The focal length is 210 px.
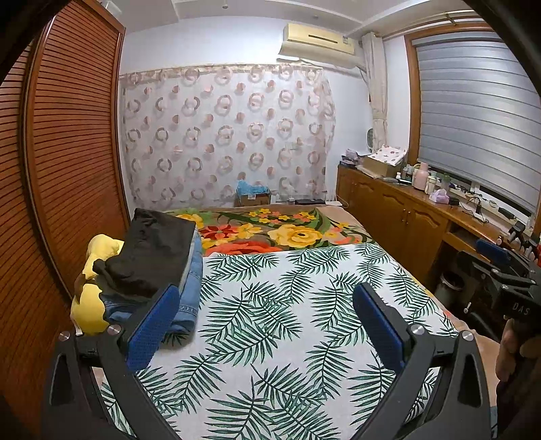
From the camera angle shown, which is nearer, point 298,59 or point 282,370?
point 282,370

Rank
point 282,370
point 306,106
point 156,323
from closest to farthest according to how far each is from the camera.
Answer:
point 156,323
point 282,370
point 306,106

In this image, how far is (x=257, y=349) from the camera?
0.990 ft

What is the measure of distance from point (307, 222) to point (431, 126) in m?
1.559

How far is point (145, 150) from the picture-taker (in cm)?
176.8

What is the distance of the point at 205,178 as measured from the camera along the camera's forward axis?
2.016 m

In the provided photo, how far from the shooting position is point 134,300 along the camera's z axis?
0.866 ft

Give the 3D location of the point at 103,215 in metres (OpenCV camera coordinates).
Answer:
(-0.846, -0.064, 0.843)

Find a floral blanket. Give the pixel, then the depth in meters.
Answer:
(287, 233), 1.237 meters

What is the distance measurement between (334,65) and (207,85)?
1393 mm

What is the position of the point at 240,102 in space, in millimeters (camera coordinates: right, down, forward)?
(-254, -1231, 1770)

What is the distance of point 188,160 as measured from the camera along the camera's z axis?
191.0cm

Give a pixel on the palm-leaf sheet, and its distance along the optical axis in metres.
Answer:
(277,321), 0.357 metres

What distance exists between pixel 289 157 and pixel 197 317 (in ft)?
6.542

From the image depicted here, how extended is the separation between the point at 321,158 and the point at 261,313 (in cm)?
208.9

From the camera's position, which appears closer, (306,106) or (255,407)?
(255,407)

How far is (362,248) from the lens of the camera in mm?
578

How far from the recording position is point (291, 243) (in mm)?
1135

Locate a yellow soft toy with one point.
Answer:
(92,298)

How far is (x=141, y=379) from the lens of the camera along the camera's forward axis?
0.219 meters
